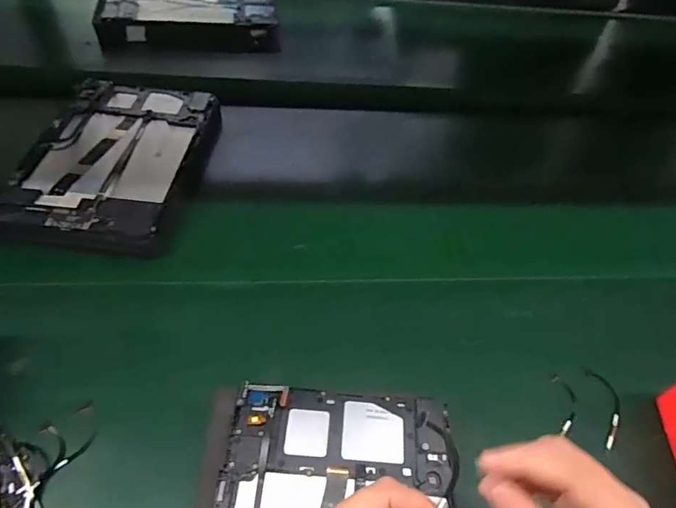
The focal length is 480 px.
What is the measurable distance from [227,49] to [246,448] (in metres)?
0.650

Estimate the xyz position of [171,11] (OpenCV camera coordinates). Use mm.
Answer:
(-244, -353, 745)

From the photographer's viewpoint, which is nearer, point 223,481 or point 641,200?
point 223,481

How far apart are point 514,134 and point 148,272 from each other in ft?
3.354

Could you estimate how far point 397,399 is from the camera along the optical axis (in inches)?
13.48

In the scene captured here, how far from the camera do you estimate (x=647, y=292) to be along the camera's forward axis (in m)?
0.517

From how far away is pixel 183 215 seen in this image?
47.6 cm

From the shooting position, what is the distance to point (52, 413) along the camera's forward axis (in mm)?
343

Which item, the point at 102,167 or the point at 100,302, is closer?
the point at 100,302

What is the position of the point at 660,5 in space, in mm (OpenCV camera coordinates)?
(715, -544, 1071)

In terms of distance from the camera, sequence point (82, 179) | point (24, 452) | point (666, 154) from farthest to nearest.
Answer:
point (666, 154), point (82, 179), point (24, 452)

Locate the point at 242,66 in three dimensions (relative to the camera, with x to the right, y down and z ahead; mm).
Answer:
(-152, -295, 797)

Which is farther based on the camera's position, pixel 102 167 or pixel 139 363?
pixel 102 167

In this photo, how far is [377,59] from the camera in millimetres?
1002

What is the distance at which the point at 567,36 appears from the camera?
1.027 m

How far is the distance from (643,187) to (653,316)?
84.2 centimetres

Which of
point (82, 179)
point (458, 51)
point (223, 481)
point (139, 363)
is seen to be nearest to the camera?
point (223, 481)

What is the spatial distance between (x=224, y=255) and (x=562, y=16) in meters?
0.916

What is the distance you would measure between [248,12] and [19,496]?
0.702 metres

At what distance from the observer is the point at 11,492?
308mm

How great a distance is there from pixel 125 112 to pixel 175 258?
0.779 feet

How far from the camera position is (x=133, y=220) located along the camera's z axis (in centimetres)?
45.2

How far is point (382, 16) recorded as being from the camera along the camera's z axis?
3.171 ft
